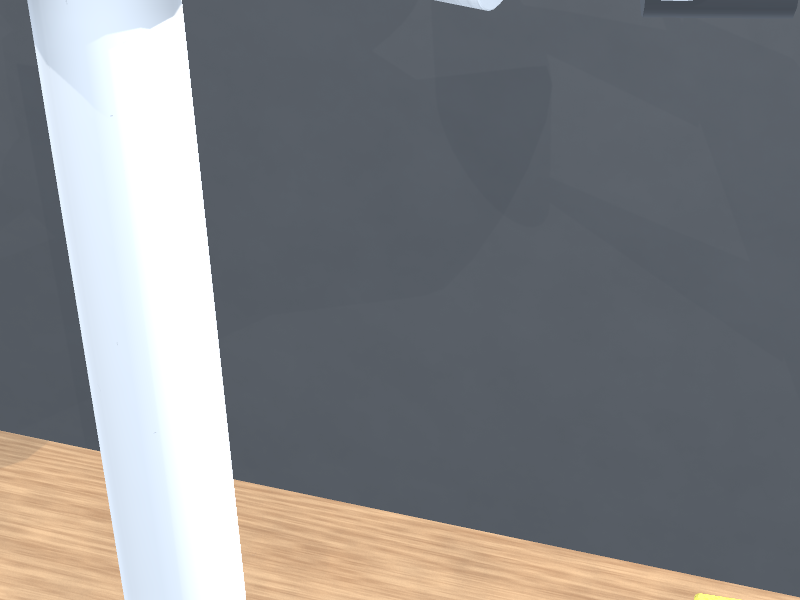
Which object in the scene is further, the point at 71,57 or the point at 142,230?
the point at 142,230

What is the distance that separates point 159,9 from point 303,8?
0.651 metres

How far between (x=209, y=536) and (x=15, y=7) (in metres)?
0.684

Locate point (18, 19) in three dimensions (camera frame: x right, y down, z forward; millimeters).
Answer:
(-276, -203, 1368)

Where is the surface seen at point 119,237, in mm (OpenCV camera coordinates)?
(-102, -23, 686)

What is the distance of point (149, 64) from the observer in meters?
0.649

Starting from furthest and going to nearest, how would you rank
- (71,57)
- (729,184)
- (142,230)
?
(729,184)
(142,230)
(71,57)

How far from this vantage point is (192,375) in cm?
73.4

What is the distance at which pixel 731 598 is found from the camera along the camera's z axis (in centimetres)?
104.6

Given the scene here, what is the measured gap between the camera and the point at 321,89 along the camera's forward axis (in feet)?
4.336

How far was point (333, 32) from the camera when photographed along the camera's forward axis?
4.230ft

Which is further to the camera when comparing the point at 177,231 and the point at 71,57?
the point at 177,231

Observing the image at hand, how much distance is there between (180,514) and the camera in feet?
2.526

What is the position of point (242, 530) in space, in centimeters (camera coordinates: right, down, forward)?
(-9.4, 13.8, 113.1)

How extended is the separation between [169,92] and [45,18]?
0.165 feet

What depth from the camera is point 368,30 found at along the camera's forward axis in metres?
1.279

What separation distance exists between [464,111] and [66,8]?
683 millimetres

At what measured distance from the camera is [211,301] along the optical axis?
2.398ft

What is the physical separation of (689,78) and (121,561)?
57.9 centimetres

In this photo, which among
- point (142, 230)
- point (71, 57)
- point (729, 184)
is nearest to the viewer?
point (71, 57)

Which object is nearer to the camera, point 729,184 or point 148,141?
point 148,141

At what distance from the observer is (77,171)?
674 millimetres

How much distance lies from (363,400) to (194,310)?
78.1cm
